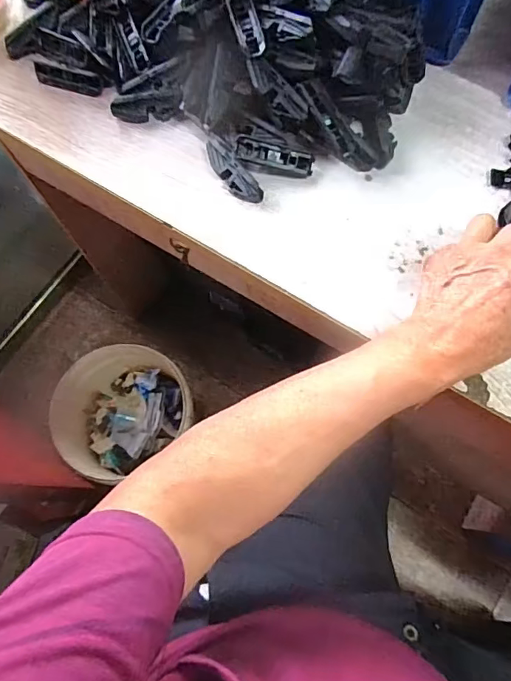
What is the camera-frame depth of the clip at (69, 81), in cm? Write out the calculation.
Opposite edges: (34, 70), (104, 88)
Real size across the line of sight ≈ 7.1 cm
Size in the image = sqrt((104 - 34)^2 + (88 - 70)^2) = 72 px
Focal length ≈ 470 px
Depth = focal length * real size / size in the image = 470 * 7.1 / 72 = 46.3 cm
